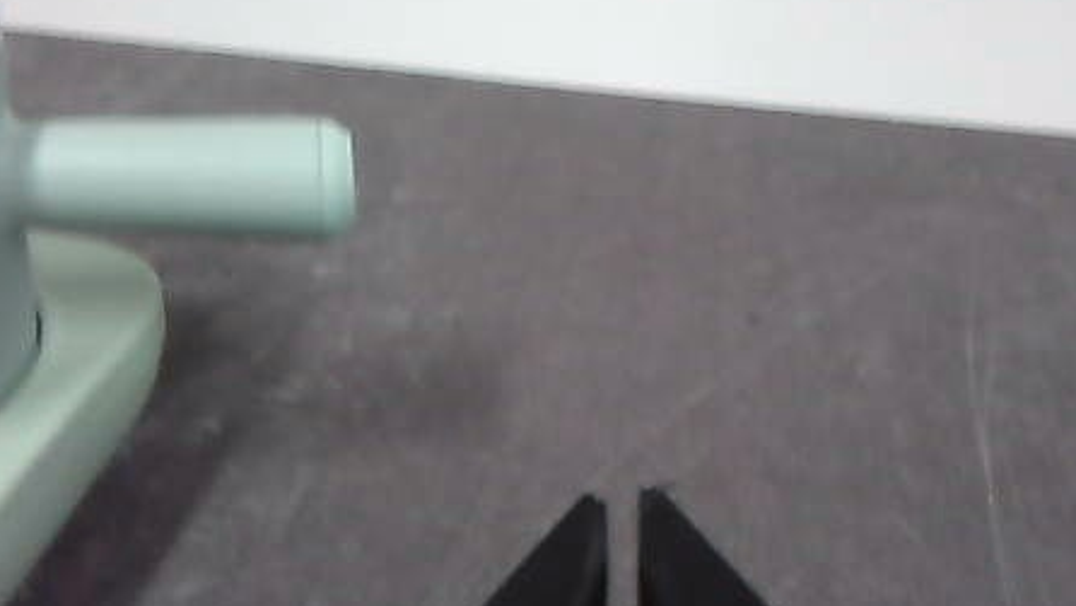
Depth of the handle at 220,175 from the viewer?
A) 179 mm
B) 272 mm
B
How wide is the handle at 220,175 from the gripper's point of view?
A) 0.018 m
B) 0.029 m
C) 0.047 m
B
